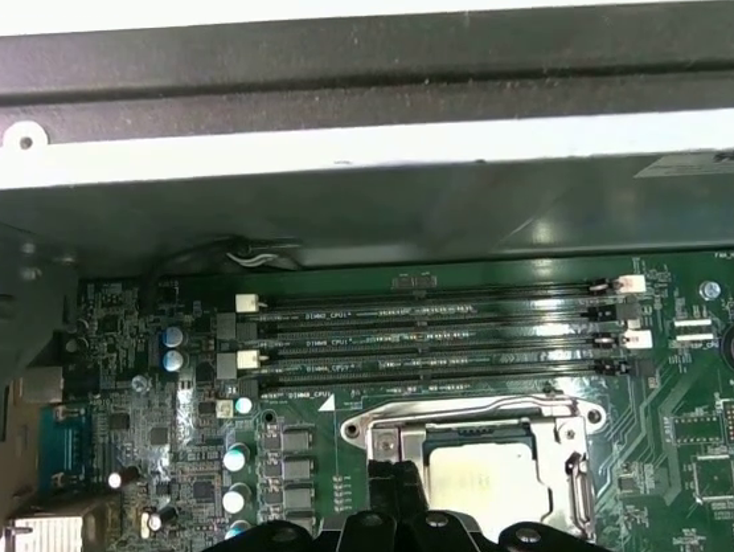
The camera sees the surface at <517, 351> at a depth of 20 centimeters.
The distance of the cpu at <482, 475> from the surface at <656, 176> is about 12 centimeters.
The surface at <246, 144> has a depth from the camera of 6 centimeters.
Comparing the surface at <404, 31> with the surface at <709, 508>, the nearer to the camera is the surface at <404, 31>.
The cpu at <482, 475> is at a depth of 19 centimeters.
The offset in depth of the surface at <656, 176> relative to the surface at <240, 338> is -7 centimeters.
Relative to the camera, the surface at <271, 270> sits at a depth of 21 centimeters.
